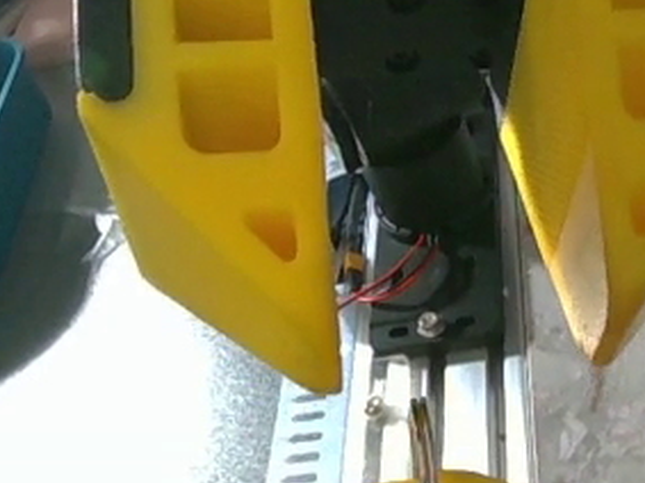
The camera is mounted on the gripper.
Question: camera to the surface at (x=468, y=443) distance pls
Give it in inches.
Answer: 16

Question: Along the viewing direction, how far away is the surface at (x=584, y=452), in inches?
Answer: 15

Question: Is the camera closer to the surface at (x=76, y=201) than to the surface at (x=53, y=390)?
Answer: no

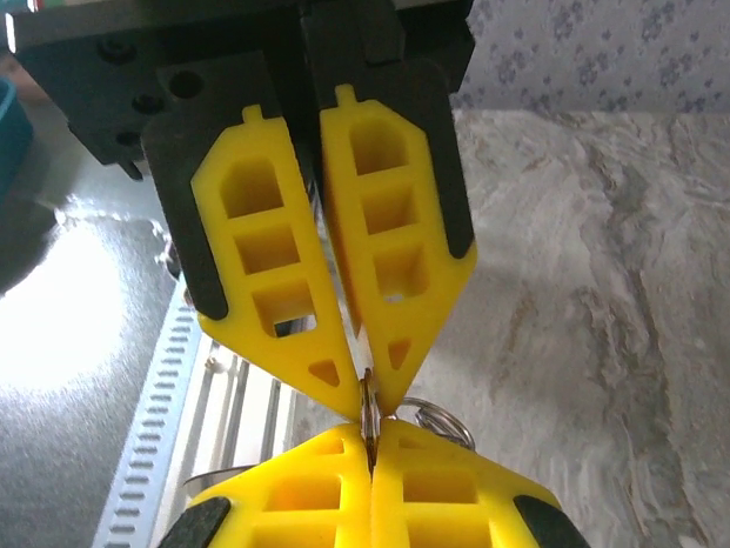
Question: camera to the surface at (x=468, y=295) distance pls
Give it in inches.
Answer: 18

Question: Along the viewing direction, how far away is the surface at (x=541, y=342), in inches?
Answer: 16

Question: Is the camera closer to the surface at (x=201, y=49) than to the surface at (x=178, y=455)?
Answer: yes

